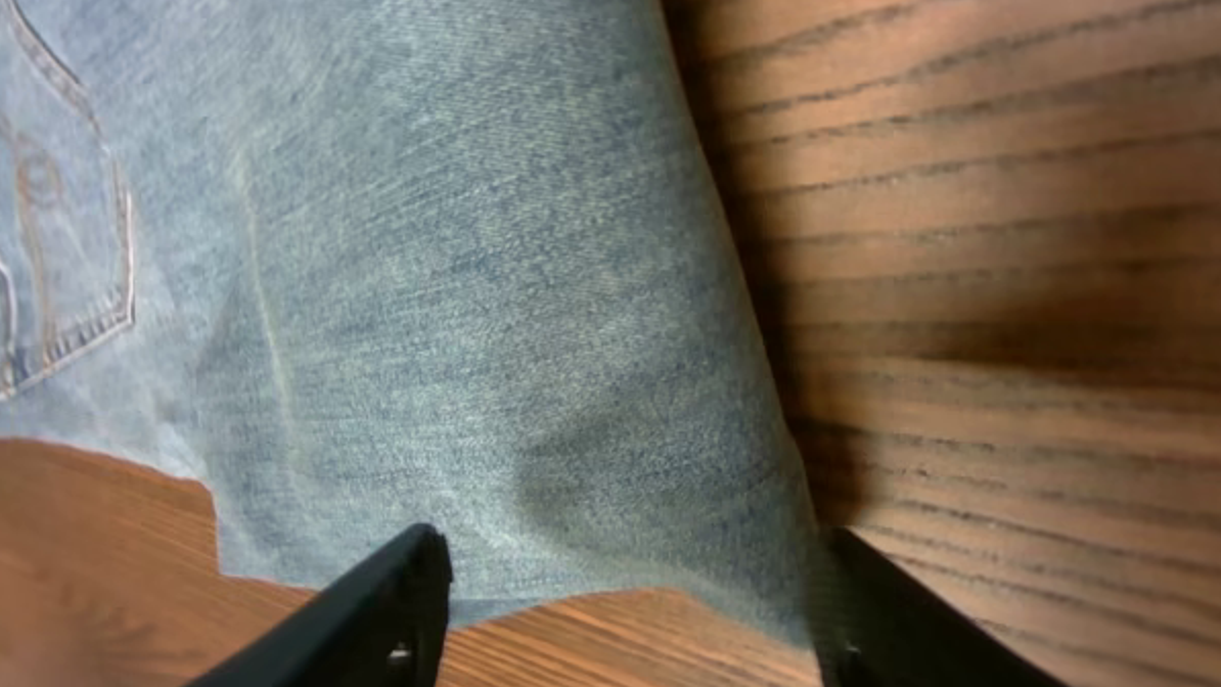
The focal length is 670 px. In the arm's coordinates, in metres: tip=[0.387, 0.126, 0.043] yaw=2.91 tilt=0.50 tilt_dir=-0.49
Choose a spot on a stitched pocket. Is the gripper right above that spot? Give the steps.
Stitched pocket: pixel (52, 191)
Going straight down, the gripper lands at: (698, 472)
Gap right in the picture ~ -0.272 m
Gap up in the picture ~ 0.033 m
Picture right, in the arm's axes = (cos(yaw), sin(yaw)) = (cos(2.91), sin(2.91)) = (-0.973, 0.230)
Picture up, in the arm's axes = (-sin(yaw), cos(yaw)) = (-0.230, -0.973)
Move = gap right * picture right + gap up * picture up = -0.272 * (-0.973, 0.230) + 0.033 * (-0.230, -0.973) = (0.257, -0.095) m
Target = tip + move = (0.387, 0.126) + (0.257, -0.095) = (0.644, 0.031) m
Distance to move = sqrt(0.257**2 + (-0.095)**2) = 0.274 m
Lined up (within 0.02 m)? 0.274 >= 0.02, so no
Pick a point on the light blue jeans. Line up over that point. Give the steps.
Light blue jeans: pixel (360, 293)
Going straight down, the gripper lands at: (698, 472)
Gap right in the picture ~ -0.082 m
Gap up in the picture ~ 0.022 m
Picture right, in the arm's axes = (cos(yaw), sin(yaw)) = (cos(2.91), sin(2.91)) = (-0.973, 0.230)
Picture up, in the arm's axes = (-sin(yaw), cos(yaw)) = (-0.230, -0.973)
Move = gap right * picture right + gap up * picture up = -0.082 * (-0.973, 0.230) + 0.022 * (-0.230, -0.973) = (0.075, -0.040) m
Target = tip + move = (0.387, 0.126) + (0.075, -0.040) = (0.462, 0.086) m
Distance to move = sqrt(0.075**2 + (-0.040)**2) = 0.085 m
Lined up before moving (within 0.02 m)? 0.085 >= 0.02, so no
